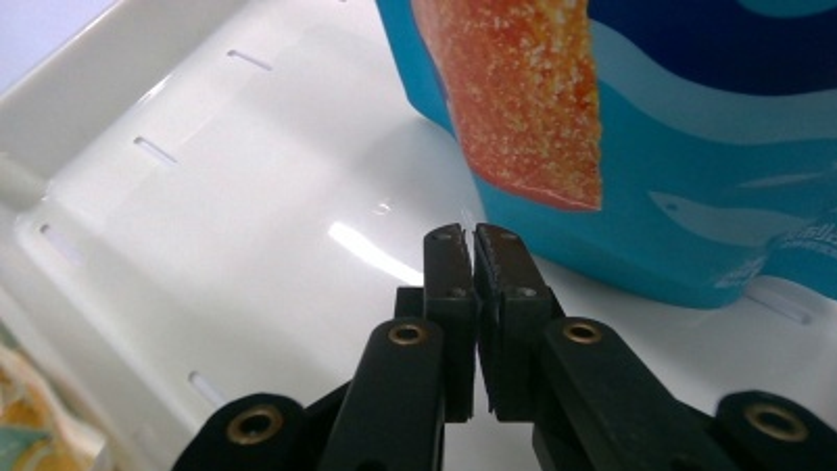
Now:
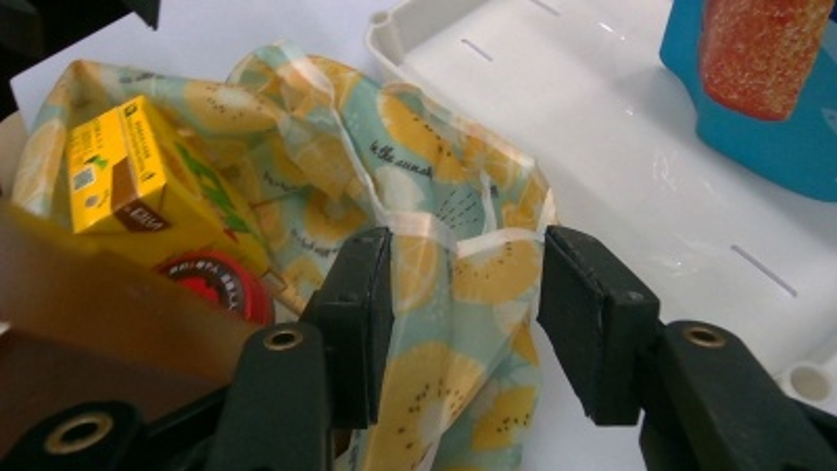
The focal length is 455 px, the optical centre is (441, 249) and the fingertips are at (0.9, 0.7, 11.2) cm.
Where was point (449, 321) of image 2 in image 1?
out of view
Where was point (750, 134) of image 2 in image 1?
[555, 228]
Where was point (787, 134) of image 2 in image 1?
[614, 231]
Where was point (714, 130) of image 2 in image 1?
[509, 221]
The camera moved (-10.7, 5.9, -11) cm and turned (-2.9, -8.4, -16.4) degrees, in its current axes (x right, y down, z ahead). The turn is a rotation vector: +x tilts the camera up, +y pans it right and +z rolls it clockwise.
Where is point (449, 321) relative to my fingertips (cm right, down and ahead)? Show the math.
Same point in image 1: out of view, so can't triangulate
Depth ≈ 14.0 cm
Right of the camera = (x − centre x) × depth ÷ focal length = (449 − 441) × 14.0 ÷ 455 = 0.2 cm
Down from the camera = (y − centre y) × depth ÷ focal length = (321 − 249) × 14.0 ÷ 455 = 2.2 cm
Offset = (right, down, depth) − fingertips = (0.2, 2.2, 14.0) − (0.9, 0.7, 11.2) = (-0.7, 1.5, 2.8) cm
Between the fingers? no
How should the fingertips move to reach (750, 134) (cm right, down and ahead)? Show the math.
Same point in image 1: (555, 228)
Lens distortion: small
With the camera's turn undone = (555, 228) rotated by (2.9, 8.4, 16.4) degrees = (633, 248)
Shift in x = 633 − 750 = -117 px
Pixels from centre = 633 − 441 = 192 px
Depth = (focal length × move right − pixels from centre × move ahead) ÷ shift = (455 × (-10.7) − 192 × (-11)) ÷ (-117) = (-4868.5 − (-2112)) ÷ (-117) = -2756.5 ÷ (-117) = 23.6 cm
Right of the camera ≈ 16.2 cm
Down from the camera ≈ -6.1 cm
Offset = (right, down, depth) − fingertips = (16.2, -6.1, 23.6) − (0.9, 0.7, 11.2) = (15.3, -6.8, 12.4) cm
Between the fingers? no
